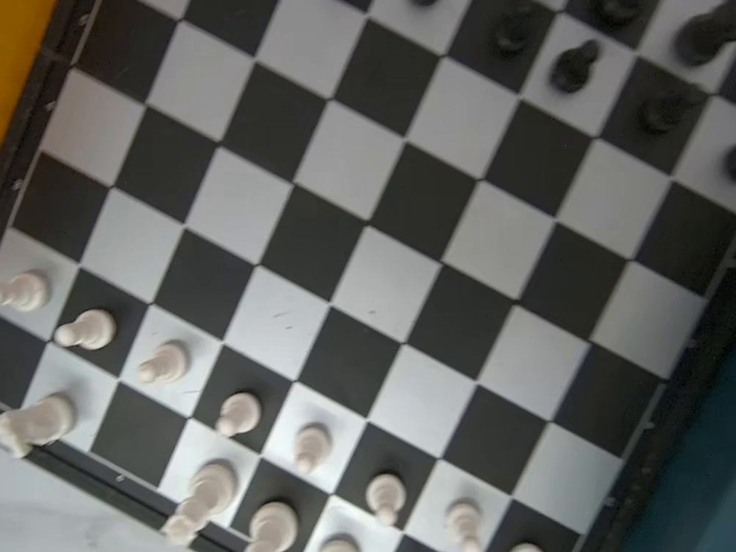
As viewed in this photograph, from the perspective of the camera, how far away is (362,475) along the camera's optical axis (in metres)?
0.213

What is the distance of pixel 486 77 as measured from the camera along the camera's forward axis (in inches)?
8.25

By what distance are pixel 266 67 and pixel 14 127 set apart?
0.113 m

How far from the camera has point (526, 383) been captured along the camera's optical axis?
21.0 centimetres

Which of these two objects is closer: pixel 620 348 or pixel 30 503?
pixel 620 348

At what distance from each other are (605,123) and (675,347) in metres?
0.094

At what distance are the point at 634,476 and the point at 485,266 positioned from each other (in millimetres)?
107

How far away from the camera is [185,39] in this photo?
0.215m

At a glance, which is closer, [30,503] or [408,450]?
[408,450]

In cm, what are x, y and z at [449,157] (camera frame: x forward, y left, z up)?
(21.0, -3.5, 4.7)

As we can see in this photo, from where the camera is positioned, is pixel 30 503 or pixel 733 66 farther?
pixel 30 503

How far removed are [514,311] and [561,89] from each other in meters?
0.089

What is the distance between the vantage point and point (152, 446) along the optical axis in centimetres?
21.7

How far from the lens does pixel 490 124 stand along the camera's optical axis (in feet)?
0.688

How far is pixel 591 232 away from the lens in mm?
208

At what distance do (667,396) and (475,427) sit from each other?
3.26 inches

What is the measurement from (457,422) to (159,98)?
18.4cm

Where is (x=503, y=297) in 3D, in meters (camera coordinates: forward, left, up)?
(0.210, -0.058, -0.009)

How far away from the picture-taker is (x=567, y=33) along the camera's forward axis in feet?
0.683

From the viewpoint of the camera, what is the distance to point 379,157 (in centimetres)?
21.2

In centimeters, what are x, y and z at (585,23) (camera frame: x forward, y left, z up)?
(20.8, -9.0, 9.7)
